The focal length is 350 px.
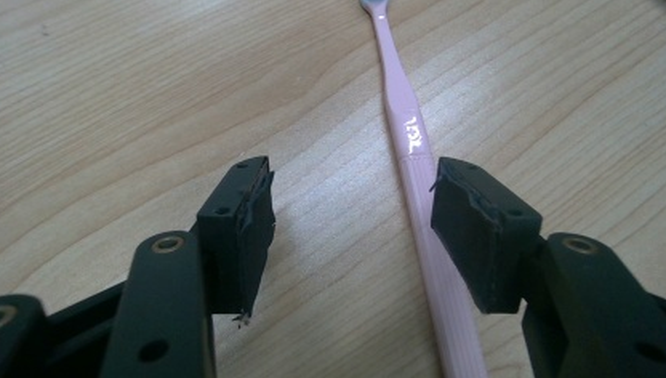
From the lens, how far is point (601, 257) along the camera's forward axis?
0.216 ft

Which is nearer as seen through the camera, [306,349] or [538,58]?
[306,349]

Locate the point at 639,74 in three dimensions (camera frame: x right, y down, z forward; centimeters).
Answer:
(13.4, -5.0, 15.1)

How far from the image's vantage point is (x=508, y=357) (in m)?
0.115

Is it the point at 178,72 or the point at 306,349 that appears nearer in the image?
the point at 306,349

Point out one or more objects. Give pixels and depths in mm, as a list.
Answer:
- toothbrush [412, 144]: 134 mm

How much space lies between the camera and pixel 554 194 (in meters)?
0.133

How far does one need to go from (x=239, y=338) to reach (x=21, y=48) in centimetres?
15.3

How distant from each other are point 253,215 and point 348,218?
0.163 feet

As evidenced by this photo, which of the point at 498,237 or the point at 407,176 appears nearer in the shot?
the point at 498,237

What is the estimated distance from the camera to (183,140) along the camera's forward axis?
0.136m

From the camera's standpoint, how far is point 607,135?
5.57 inches

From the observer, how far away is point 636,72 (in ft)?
0.497

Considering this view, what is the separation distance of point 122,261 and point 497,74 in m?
0.165

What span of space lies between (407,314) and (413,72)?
0.097 m

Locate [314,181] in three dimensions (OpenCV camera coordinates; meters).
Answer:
(-0.007, -0.003, 0.132)

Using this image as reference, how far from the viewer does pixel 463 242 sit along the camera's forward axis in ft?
0.288

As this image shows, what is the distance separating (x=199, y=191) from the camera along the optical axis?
0.130 meters
